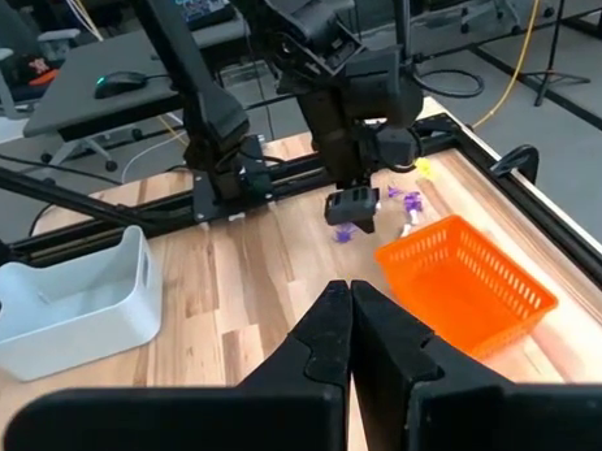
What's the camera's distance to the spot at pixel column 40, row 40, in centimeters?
~254.9 centimeters
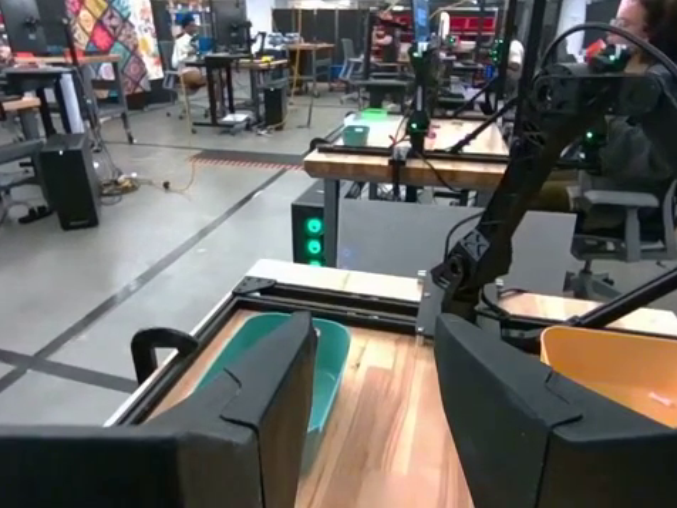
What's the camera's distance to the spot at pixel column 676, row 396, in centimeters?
~58.3 centimeters
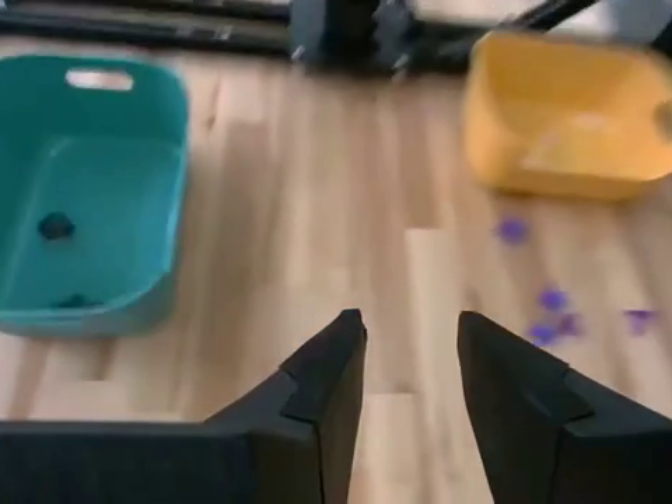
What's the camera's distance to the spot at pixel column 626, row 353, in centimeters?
~36.6 centimeters
